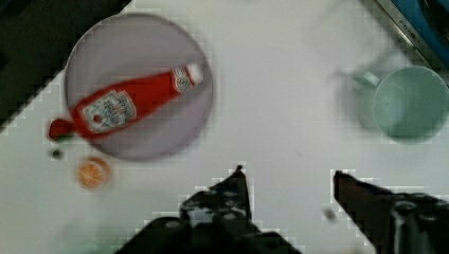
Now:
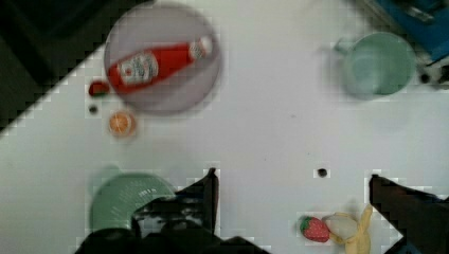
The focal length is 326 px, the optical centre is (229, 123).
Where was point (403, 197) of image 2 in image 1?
on the gripper
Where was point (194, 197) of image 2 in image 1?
on the gripper
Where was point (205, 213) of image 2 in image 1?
on the gripper
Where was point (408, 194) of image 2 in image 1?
on the gripper
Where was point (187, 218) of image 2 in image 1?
on the gripper
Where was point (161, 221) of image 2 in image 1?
on the gripper
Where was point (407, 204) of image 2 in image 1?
on the gripper
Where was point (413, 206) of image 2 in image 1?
on the gripper
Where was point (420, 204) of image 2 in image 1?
on the gripper
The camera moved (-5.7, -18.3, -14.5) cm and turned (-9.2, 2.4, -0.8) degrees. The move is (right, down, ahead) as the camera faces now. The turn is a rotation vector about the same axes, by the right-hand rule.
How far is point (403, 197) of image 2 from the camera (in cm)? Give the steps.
Match in image 1: it moves with the camera, so can't triangulate
Depth by eye ≈ 14.3 cm
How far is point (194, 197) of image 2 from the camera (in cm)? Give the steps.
Match in image 1: it moves with the camera, so can't triangulate
Depth by eye ≈ 12.8 cm
